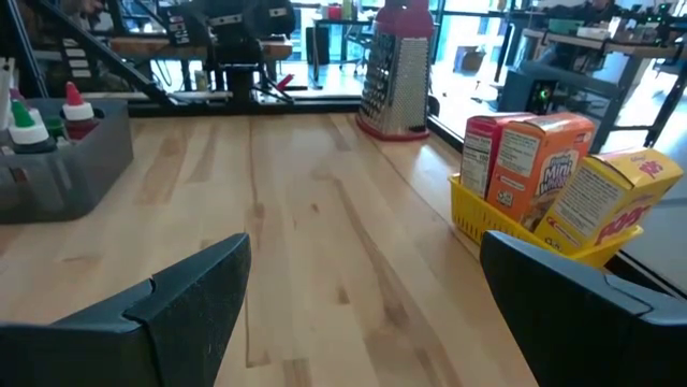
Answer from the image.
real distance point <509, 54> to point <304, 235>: 423.0 centimetres
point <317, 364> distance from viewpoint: 24.8 centimetres
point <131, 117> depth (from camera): 67.7 centimetres
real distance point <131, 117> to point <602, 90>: 332.5 centimetres
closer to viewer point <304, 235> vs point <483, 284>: point <483, 284>
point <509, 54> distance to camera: 382.9 centimetres
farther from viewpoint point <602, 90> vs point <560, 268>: point <602, 90>
